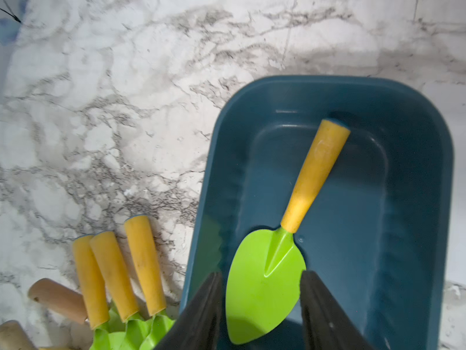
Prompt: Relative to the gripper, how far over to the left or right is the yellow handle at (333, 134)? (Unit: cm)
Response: right: 6.2 cm

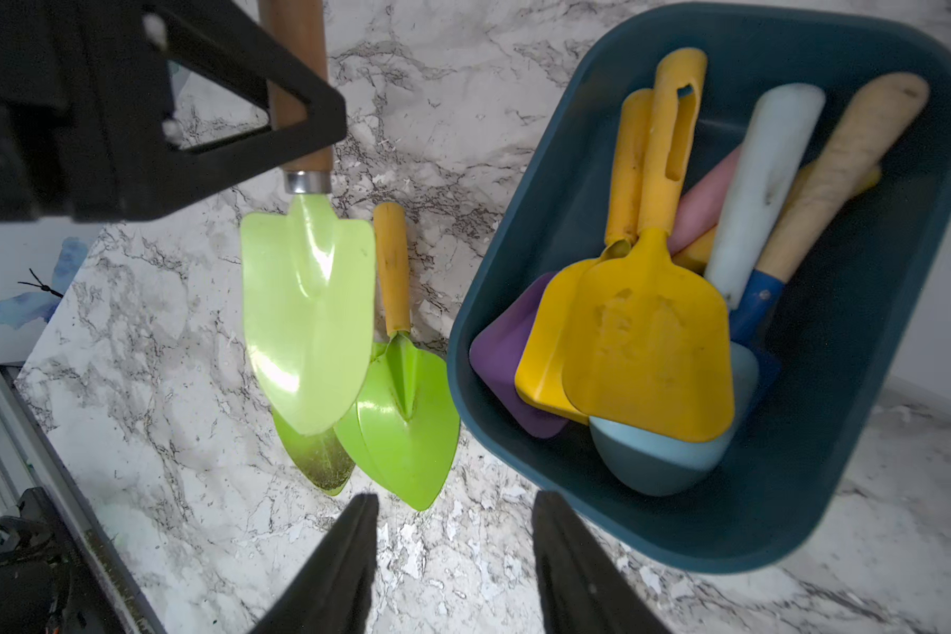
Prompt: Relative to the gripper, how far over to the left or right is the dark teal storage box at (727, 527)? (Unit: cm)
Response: right: 12.2 cm

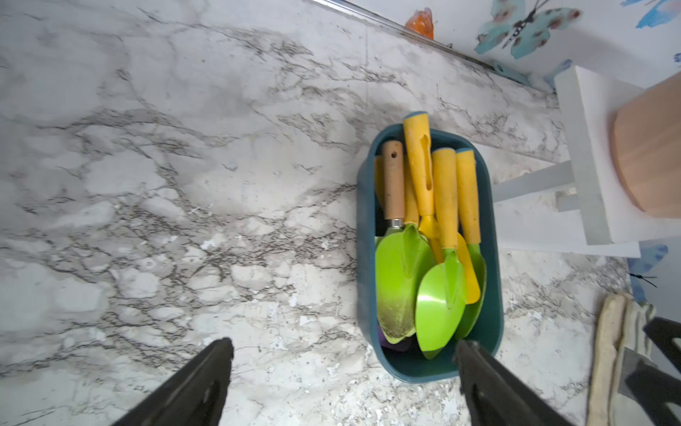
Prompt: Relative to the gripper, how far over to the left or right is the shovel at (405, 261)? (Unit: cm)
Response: right: 6.3 cm

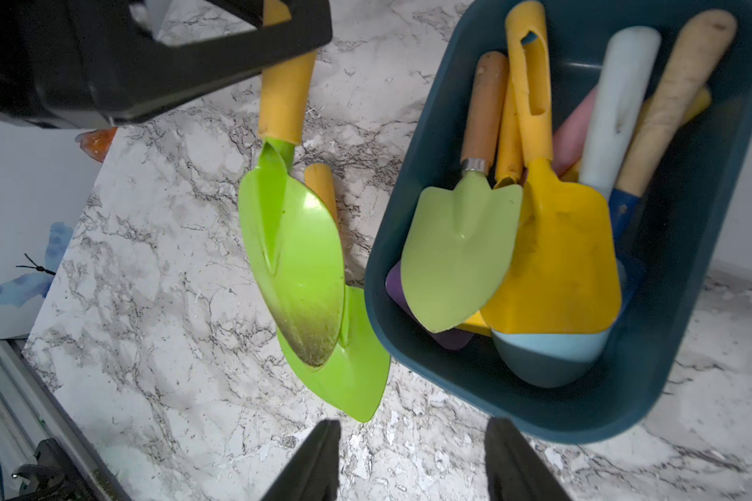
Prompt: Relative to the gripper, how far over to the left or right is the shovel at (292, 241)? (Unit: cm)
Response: left: 5.6 cm

